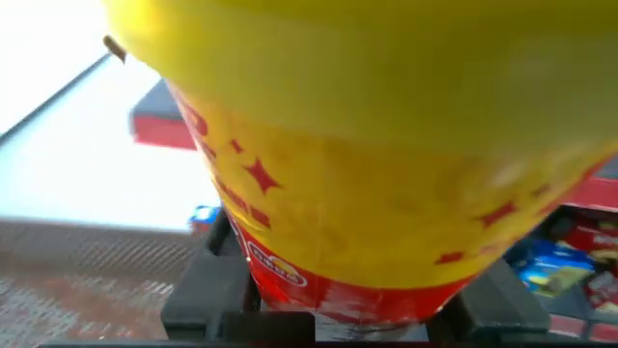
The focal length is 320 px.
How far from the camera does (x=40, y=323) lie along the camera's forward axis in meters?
0.391

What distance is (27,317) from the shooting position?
391 mm

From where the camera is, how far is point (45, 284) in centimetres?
41.8

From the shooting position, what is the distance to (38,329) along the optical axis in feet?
1.268

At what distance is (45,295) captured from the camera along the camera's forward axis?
411 mm

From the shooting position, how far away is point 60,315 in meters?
0.401

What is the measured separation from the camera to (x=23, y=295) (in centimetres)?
40.6

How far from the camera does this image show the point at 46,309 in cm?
40.1
